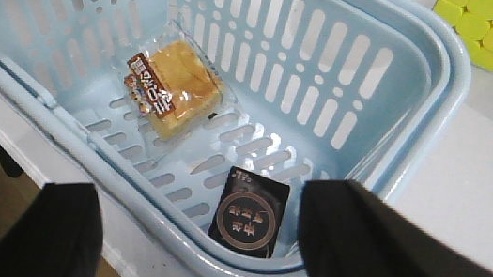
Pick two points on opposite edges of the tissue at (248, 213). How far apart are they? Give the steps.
Real size ≈ 5.3 cm
Opposite edges: (218, 203), (280, 225)
Apparent size = sqrt((280 - 218)^2 + (225 - 203)^2) = 66 px
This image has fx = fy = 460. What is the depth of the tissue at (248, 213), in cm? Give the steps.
Depth = focal length * real size / apparent size = 460 * 5.3 / 66 = 36.9 cm
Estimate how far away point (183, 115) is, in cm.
41.9
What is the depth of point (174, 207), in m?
0.225
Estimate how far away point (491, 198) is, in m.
0.429
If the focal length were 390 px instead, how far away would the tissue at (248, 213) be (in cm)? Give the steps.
Depth = focal length * real size / apparent size = 390 * 5.3 / 66 = 31.3 cm
